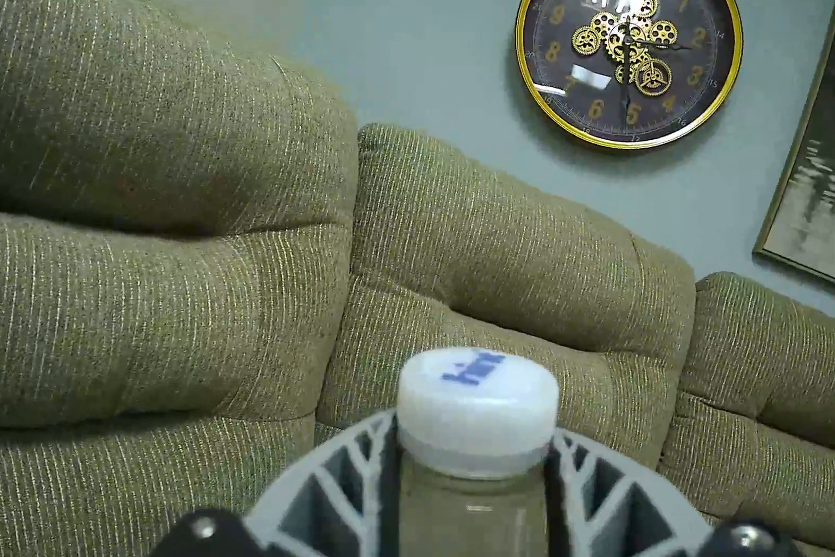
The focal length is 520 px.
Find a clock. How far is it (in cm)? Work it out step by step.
Location: (628, 22)
Edges: (515, 39), (741, 39)
Apparent size = 741 - 515 = 226 px
Physical size ≈ 59.4 cm
Depth = focal length × physical size / apparent size = 520 × 59.4 / 226 = 136.7 cm
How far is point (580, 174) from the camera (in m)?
1.399
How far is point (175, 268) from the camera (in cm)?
51.8
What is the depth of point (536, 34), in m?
1.347
